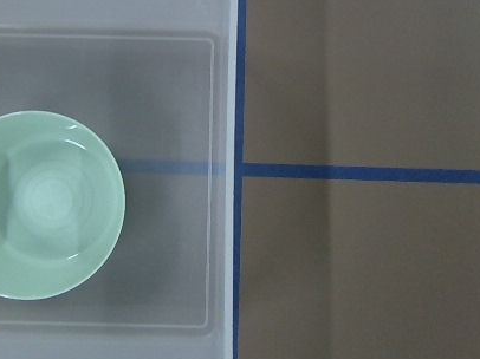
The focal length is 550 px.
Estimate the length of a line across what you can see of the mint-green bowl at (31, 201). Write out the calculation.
Actual size ≈ 12.1 cm
Opposite edges: (30, 111), (30, 299)
Size in pixels = 299 − 111 = 188 px
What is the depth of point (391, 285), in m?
0.389
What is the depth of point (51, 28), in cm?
40.6
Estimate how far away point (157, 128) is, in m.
0.400
